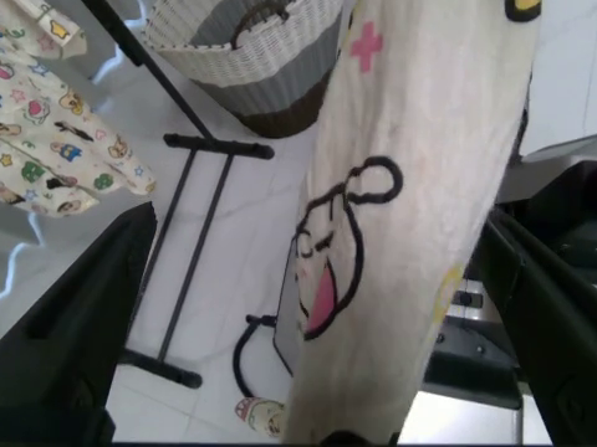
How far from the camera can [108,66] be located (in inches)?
60.38

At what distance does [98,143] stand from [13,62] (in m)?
0.206

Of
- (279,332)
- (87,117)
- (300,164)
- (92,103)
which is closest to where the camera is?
(87,117)

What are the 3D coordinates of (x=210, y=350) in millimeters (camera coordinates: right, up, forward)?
(-245, -357, 1102)

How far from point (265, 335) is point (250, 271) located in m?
0.189

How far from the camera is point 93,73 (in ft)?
4.892

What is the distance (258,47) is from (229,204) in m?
0.495

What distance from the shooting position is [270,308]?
1.112 meters

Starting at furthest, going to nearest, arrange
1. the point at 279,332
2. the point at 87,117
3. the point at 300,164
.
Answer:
the point at 300,164 → the point at 279,332 → the point at 87,117

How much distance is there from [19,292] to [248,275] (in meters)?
0.807

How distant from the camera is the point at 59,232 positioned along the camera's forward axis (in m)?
1.335

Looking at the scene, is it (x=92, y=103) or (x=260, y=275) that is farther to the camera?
(x=92, y=103)

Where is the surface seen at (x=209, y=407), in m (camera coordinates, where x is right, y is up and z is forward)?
(-0.238, -0.495, 1.051)

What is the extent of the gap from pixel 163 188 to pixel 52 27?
83.6 cm

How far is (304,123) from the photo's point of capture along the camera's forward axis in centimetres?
124.5

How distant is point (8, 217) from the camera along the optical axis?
1270 millimetres

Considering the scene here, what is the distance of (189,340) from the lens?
1.121m

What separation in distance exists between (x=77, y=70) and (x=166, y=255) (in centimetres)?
78.4

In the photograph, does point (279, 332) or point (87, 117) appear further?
point (279, 332)

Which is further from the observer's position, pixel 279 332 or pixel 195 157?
pixel 195 157

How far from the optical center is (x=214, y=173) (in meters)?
1.290

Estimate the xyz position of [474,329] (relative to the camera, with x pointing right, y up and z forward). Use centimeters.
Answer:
(14.4, -8.8, 33.5)

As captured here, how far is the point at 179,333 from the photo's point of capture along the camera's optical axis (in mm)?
1133
